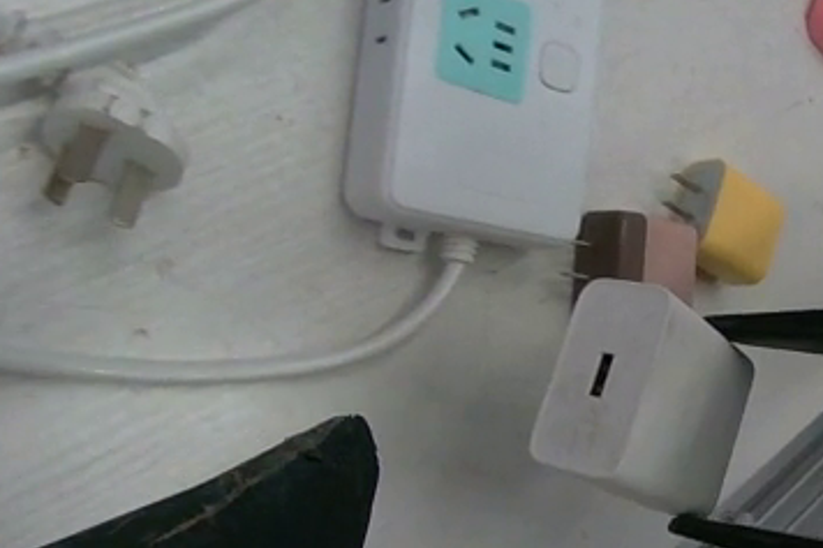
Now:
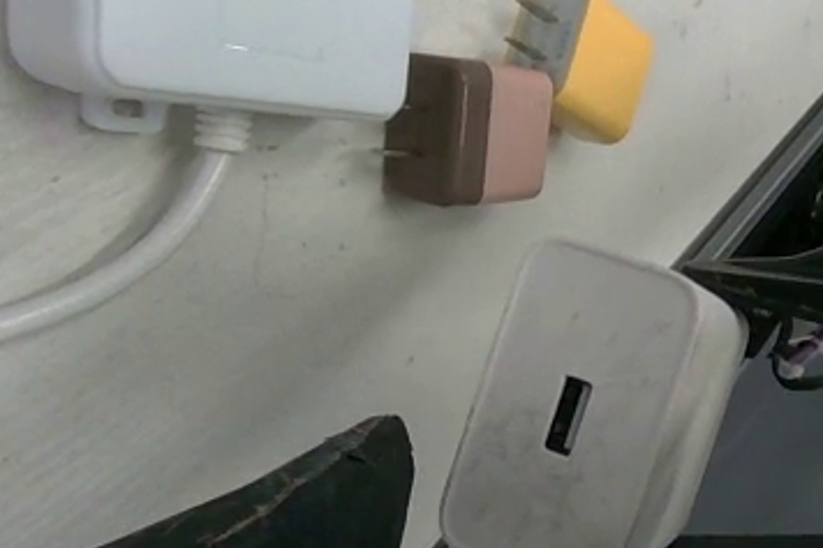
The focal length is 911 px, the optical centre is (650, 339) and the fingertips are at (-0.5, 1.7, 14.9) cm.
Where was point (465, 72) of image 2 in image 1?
[625, 219]
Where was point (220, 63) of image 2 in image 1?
[458, 199]
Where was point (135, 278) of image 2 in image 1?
[398, 341]
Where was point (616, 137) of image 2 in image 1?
[755, 279]
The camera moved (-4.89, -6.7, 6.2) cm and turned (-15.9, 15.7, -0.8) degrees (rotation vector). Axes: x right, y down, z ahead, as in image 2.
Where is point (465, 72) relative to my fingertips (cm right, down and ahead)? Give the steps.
Match in image 1: (625, 219)
Lens distortion: small
Corrected for the turn = (625, 219) rotated by (15.9, -15.7, 0.8) degrees = (356, -72)
Disparity in y = -72 − 72 = -144 px
Pixels from centre = -72 − 339 = -411 px
Depth = (focal length × move down − pixels from centre × move ahead) ÷ disparity = (911 × (-6.7) − (-411) × 6.2) ÷ (-144) = (-6103.7 − (-2548.2)) ÷ (-144) = -3555.5 ÷ (-144) = 24.7 cm
Right of the camera = (x − centre x) × depth ÷ focal length = (465 − 650) × 24.7 ÷ 911 = -5.0 cm
Down from the camera = (y − centre y) × depth ÷ focal length = (72 − 339) × 24.7 ÷ 911 = -7.2 cm
Offset = (right, down, depth) − fingertips = (-5.0, -7.2, 24.7) − (-0.5, 1.7, 14.9) = (-4.5, -8.9, 9.8) cm
If I closed now, would that point be between the fingertips? no
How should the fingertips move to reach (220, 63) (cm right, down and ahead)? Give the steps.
Match in image 1: (458, 199)
Lens distortion: small
Corrected for the turn = (458, 199) rotated by (15.9, -15.7, 0.8) degrees = (143, -118)
Disparity in y = -118 − 63 = -181 px
Pixels from centre = -118 − 339 = -457 px
Depth = (focal length × move down − pixels from centre × move ahead) ÷ disparity = (911 × (-6.7) − (-457) × 6.2) ÷ (-181) = (-6103.7 − (-2833.4)) ÷ (-181) = -3270.3 ÷ (-181) = 18.1 cm
Right of the camera = (x − centre x) × depth ÷ focal length = (220 − 650) × 18.1 ÷ 911 = -8.5 cm
Down from the camera = (y − centre y) × depth ÷ focal length = (63 − 339) × 18.1 ÷ 911 = -5.5 cm
Offset = (right, down, depth) − fingertips = (-8.5, -5.5, 18.1) − (-0.5, 1.7, 14.9) = (-8.0, -7.2, 3.2) cm
If I closed now, would that point be between the fingertips? no
